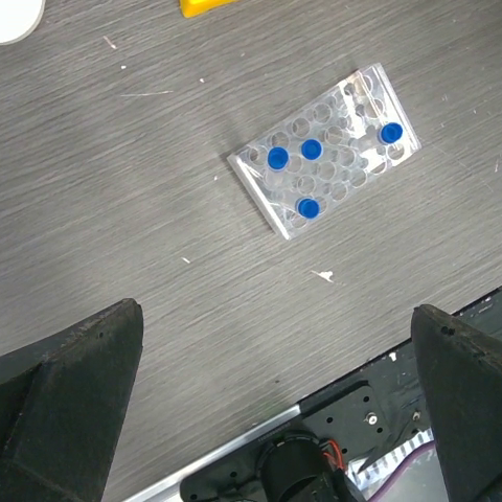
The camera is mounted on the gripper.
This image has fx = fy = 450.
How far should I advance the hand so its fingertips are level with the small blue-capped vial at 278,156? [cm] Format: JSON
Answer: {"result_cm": 14.7}
